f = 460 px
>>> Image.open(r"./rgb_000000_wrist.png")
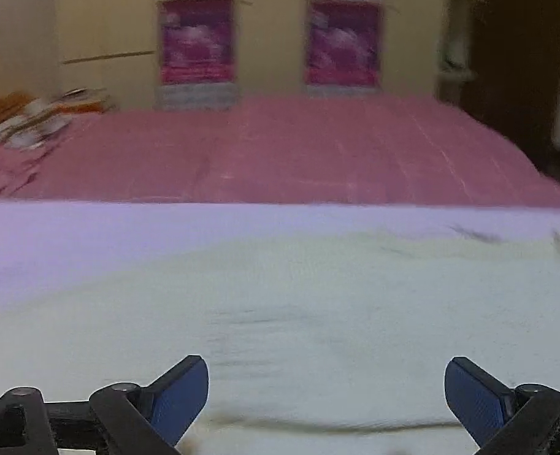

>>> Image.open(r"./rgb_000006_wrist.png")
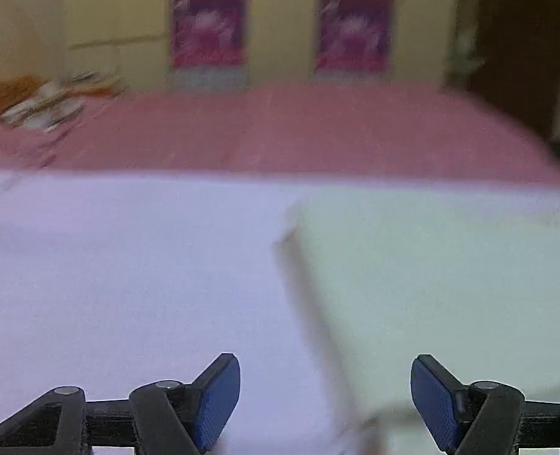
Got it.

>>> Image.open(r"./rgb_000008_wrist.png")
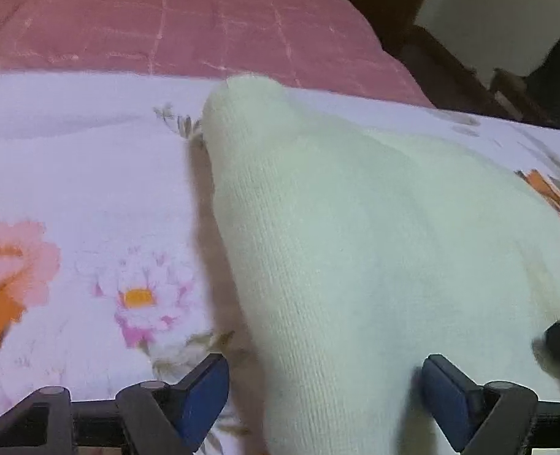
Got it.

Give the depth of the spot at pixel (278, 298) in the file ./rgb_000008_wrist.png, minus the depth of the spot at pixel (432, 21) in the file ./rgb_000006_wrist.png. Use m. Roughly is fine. -2.1m
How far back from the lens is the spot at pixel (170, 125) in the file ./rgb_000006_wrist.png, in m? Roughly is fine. 1.5m
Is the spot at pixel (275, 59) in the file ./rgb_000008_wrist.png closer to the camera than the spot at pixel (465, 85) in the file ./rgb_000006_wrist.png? yes
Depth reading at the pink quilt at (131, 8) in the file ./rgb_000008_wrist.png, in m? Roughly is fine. 1.0m
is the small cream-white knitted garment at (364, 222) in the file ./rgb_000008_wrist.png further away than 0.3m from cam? no
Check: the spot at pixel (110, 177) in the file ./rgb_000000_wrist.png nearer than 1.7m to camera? yes
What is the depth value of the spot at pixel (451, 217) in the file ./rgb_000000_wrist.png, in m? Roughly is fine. 0.3m
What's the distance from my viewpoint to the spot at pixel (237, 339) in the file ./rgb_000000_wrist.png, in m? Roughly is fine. 0.2m
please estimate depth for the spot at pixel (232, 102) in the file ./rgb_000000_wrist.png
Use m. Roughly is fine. 2.4m
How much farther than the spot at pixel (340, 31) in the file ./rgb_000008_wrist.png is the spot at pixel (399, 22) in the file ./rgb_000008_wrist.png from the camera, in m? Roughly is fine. 1.9m
